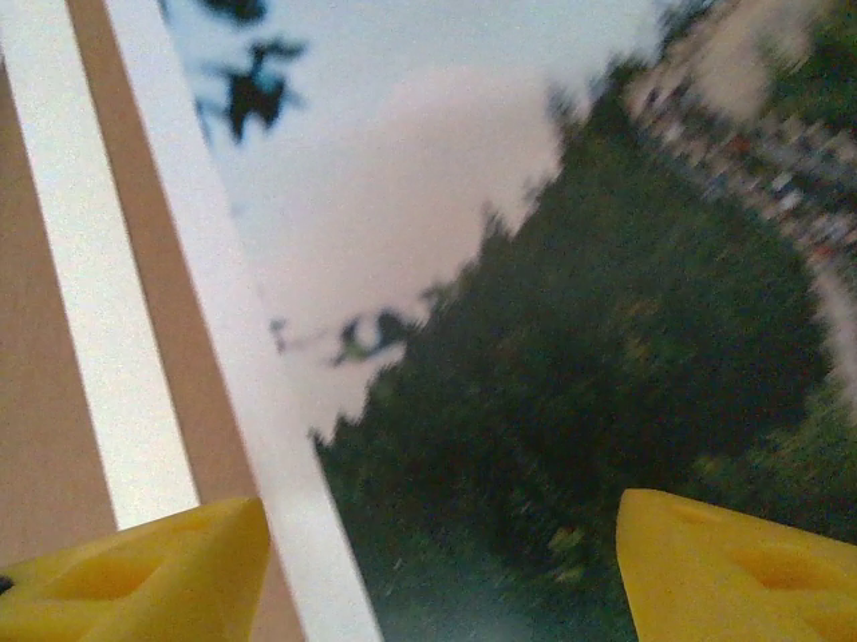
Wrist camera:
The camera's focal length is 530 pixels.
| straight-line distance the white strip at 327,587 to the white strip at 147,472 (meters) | 0.057 |
